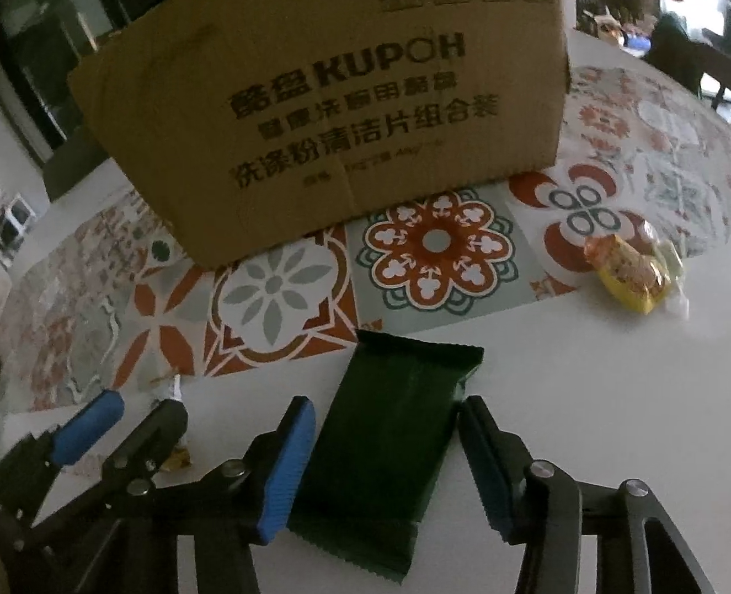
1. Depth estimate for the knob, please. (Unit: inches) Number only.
no knob visible
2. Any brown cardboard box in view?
yes
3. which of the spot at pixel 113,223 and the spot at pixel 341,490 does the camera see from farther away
spot at pixel 113,223
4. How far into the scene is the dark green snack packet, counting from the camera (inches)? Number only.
4.4
